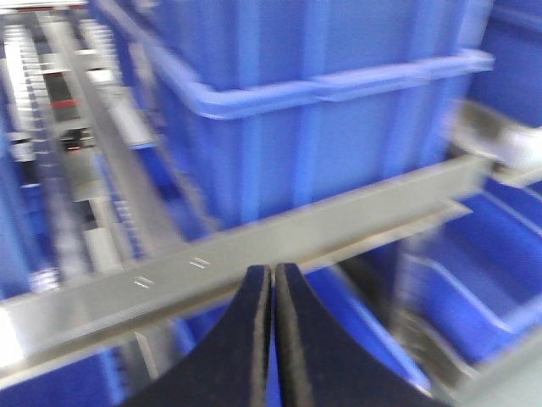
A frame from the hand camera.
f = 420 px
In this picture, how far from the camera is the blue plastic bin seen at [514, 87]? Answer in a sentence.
The z-distance from the camera to the blue plastic bin seen at [514, 87] is 63.4 cm.
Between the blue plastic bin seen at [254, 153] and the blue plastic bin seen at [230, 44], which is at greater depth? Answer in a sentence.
Depth comparison of the blue plastic bin seen at [254, 153] and the blue plastic bin seen at [230, 44]: the farther is the blue plastic bin seen at [254, 153].
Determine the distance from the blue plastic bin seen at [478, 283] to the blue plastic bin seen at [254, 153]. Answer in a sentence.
The direct distance between the blue plastic bin seen at [478, 283] and the blue plastic bin seen at [254, 153] works out to 92.6 cm.
